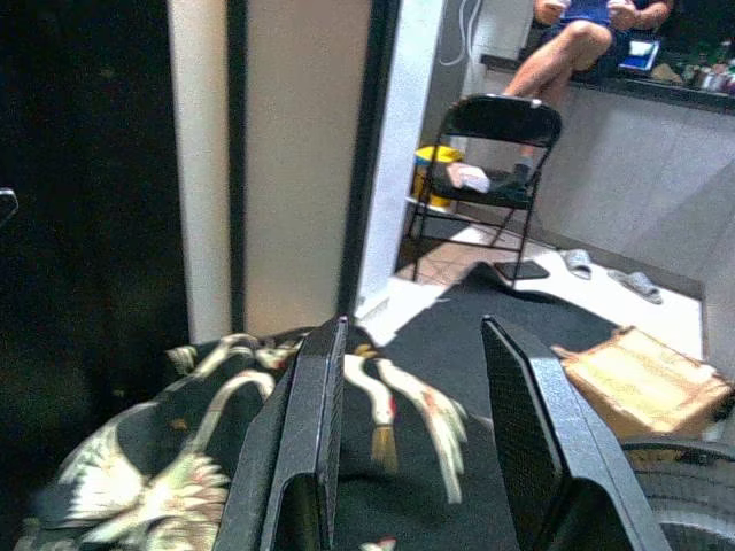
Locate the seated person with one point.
(580,33)
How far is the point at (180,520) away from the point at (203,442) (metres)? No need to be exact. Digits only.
0.05
